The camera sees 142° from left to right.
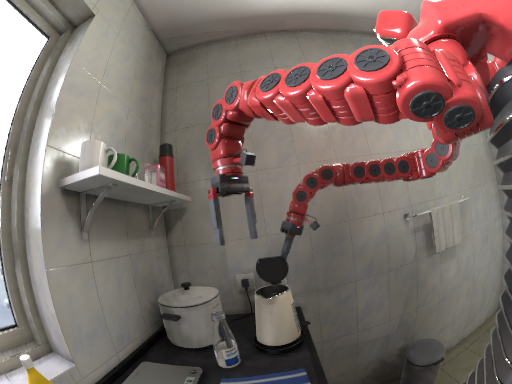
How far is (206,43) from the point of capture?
1.16m

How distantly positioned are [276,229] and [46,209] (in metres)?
0.89

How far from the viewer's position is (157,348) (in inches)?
22.38

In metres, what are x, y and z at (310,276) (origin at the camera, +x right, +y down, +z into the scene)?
(0.260, 0.404, 0.910)

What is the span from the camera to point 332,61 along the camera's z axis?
0.766ft

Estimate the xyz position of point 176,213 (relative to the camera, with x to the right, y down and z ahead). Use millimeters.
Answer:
(-404, 109, 996)

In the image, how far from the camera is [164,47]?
1.09m

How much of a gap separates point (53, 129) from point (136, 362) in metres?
0.78

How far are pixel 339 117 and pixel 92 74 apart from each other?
80.4 centimetres

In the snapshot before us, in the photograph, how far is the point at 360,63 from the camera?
201 mm

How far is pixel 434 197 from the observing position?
0.91 m

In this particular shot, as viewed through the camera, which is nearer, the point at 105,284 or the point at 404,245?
the point at 105,284

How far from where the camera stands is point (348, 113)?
0.857ft

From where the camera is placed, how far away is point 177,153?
1.04 metres

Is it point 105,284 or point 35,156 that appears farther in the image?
point 105,284

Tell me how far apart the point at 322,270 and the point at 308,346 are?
16.68 inches

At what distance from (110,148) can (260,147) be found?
702mm

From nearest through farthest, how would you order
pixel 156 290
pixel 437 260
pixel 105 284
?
pixel 105 284 < pixel 156 290 < pixel 437 260

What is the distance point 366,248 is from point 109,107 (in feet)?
4.29

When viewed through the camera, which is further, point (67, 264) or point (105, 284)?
point (105, 284)

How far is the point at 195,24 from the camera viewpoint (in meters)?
0.97

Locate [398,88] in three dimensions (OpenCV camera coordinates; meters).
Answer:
(0.168, -0.122, 0.182)

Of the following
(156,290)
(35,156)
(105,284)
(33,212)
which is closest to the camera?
(33,212)
